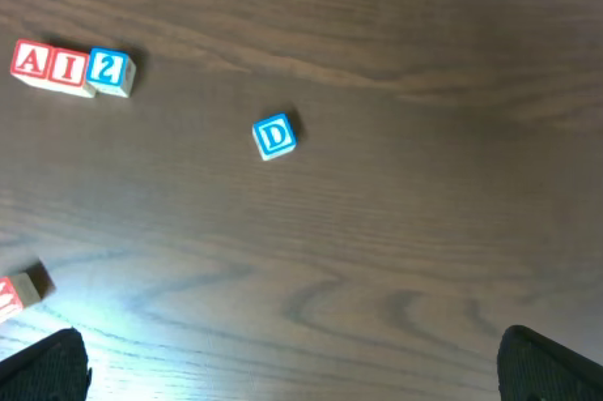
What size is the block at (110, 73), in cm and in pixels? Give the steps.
True span ≈ 3.6 cm
Opposite edges: (107, 94), (115, 51)
Apparent span = √((115 - 107)² + (94 - 51)²) = 44 px
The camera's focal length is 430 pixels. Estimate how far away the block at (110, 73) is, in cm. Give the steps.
Distance = focal length × true span / apparent span = 430 × 3.6 / 44 = 35.2 cm
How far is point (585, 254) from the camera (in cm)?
41.7
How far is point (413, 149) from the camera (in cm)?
40.5
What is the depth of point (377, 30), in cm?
40.7
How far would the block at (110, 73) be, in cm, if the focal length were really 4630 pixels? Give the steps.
Distance = focal length × true span / apparent span = 4630 × 3.6 / 44 = 378.8 cm
